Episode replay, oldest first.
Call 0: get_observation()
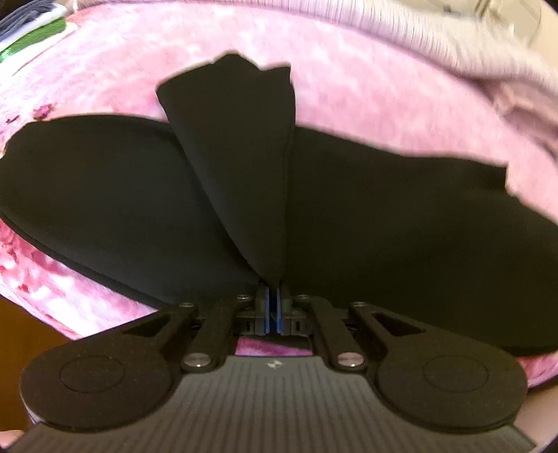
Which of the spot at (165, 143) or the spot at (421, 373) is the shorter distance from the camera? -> The spot at (421, 373).
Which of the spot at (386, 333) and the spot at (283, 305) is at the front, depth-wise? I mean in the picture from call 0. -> The spot at (386, 333).
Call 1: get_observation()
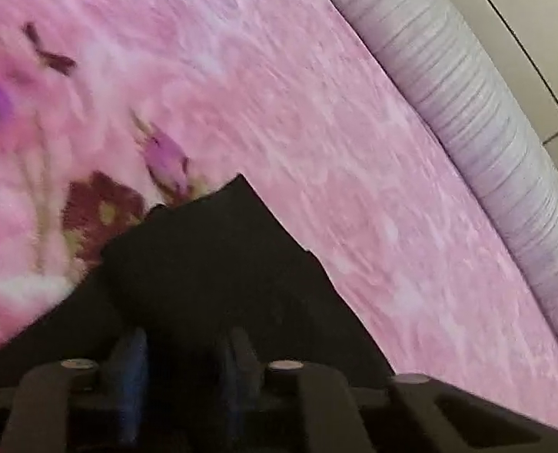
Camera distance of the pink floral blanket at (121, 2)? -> Approx. 268mm.
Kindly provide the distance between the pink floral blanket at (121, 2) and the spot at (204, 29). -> Approx. 73mm.
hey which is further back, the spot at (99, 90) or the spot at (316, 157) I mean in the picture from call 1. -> The spot at (316, 157).
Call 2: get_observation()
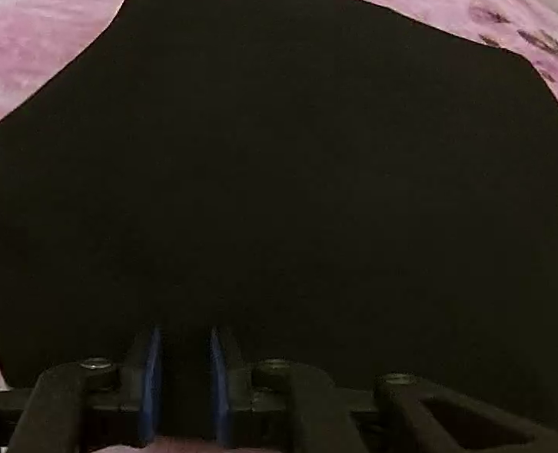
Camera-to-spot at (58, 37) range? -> Approx. 310mm.
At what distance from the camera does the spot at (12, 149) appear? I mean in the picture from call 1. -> Approx. 164mm.
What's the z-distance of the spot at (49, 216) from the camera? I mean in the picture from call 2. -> Approx. 174mm.
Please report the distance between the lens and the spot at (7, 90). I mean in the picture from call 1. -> Approx. 174mm.
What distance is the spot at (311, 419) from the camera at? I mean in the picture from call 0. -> Approx. 42mm.
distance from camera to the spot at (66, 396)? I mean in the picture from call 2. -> Approx. 88mm.
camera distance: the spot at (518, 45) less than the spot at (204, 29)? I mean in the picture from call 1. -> No.
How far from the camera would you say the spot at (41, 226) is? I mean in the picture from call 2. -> Approx. 172mm.
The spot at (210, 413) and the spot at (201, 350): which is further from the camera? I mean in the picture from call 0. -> The spot at (201, 350).
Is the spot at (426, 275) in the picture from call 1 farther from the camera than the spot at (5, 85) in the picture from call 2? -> Yes.
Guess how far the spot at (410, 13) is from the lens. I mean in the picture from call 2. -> Approx. 461mm.
